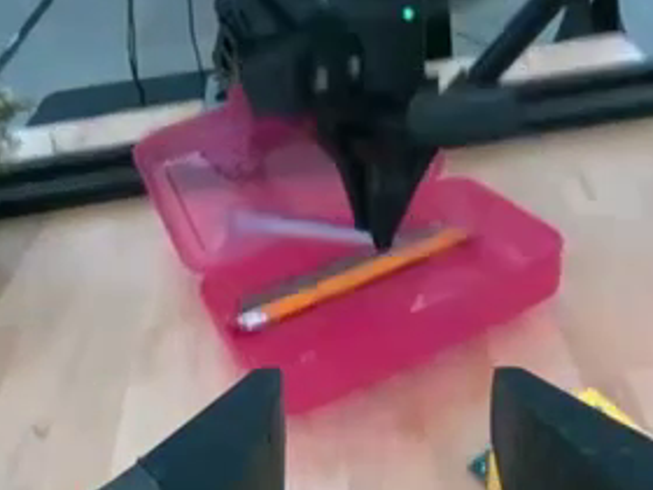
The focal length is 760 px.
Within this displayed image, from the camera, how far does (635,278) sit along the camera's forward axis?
1.637 feet

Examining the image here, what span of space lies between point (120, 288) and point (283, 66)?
0.881 ft

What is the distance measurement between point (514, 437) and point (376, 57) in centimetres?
33.3

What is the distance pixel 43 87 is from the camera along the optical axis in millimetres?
2996

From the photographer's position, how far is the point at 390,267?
530 mm

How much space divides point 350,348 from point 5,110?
0.35m

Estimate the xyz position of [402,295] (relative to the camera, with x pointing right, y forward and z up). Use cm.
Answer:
(5.2, 51.7, -3.5)

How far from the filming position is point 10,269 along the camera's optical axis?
625 millimetres

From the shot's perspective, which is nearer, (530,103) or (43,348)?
(43,348)

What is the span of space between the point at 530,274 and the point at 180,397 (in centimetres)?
23.1

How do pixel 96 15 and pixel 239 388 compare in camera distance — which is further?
pixel 96 15

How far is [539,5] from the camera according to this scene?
0.60 meters

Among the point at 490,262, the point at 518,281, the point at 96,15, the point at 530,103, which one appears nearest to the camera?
the point at 518,281

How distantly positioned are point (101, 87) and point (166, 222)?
8.187ft

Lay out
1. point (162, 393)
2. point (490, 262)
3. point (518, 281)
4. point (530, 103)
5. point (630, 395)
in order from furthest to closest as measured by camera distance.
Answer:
point (530, 103) > point (490, 262) > point (162, 393) > point (518, 281) > point (630, 395)

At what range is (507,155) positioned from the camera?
0.65 metres

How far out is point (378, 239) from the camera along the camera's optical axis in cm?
46.1

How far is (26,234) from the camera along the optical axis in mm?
666

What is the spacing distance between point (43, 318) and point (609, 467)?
1.804ft

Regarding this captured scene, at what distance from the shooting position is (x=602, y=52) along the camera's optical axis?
0.76 meters

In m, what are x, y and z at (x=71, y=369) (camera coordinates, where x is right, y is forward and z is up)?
(-0.176, 0.515, -0.086)

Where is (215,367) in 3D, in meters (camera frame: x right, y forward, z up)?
(-0.073, 0.495, -0.081)

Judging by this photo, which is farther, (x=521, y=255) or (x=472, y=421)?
(x=521, y=255)
